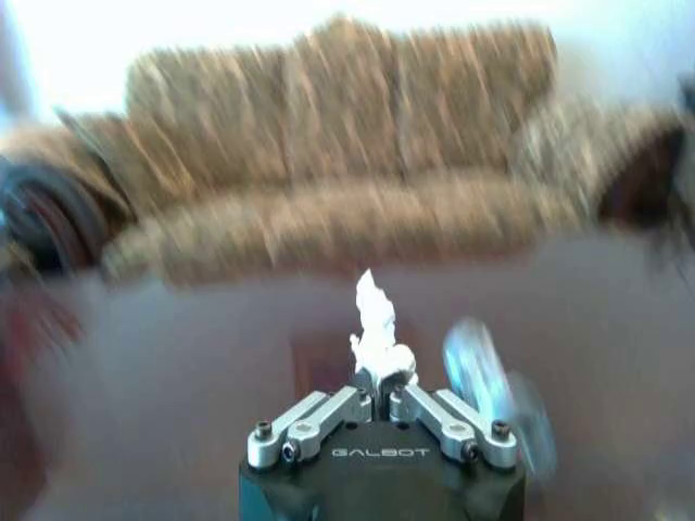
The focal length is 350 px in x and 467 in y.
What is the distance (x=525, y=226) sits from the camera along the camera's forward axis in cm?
116.2

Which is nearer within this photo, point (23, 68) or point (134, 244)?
point (134, 244)

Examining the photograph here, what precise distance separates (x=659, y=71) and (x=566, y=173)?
51.84 inches

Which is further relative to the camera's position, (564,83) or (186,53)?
(564,83)

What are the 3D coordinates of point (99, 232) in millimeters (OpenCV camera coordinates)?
(-843, -84, 1177)

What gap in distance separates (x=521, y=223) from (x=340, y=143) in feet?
2.80

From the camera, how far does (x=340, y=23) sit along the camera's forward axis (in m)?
1.68

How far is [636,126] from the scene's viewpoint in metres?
1.12

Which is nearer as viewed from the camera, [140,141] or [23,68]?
[140,141]

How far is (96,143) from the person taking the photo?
4.093 ft

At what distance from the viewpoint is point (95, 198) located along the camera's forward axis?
1.17m

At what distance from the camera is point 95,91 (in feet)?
6.18

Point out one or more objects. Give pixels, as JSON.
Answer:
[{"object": "small silver can", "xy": [477, 369]}, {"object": "crumpled white tissue", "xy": [376, 326]}]

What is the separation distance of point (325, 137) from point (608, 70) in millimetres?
1652

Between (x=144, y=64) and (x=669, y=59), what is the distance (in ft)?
9.07

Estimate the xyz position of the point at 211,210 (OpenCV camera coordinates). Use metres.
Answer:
(-0.535, -0.162, 1.355)

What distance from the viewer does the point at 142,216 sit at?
1258 millimetres

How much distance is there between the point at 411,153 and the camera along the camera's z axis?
1.67m
